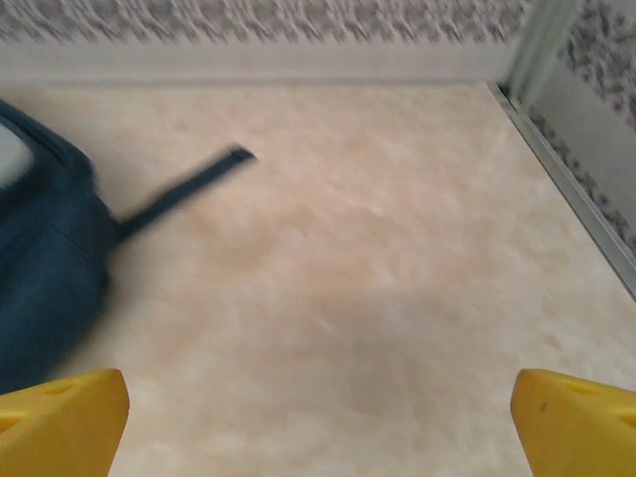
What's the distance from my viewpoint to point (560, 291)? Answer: 298mm.
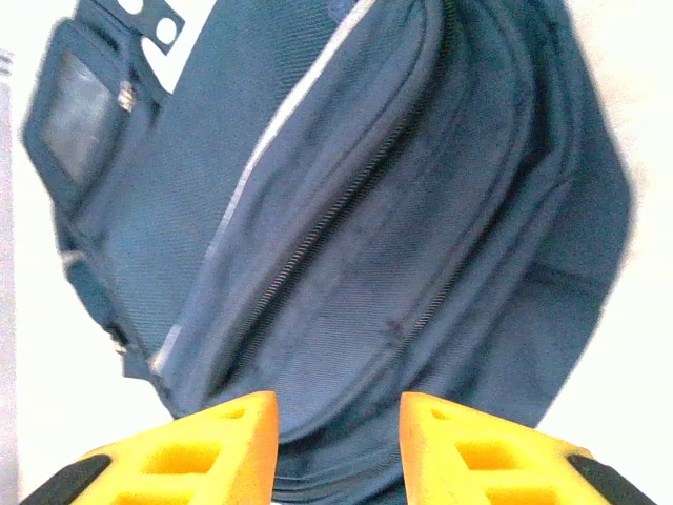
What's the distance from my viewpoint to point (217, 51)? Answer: 221mm.
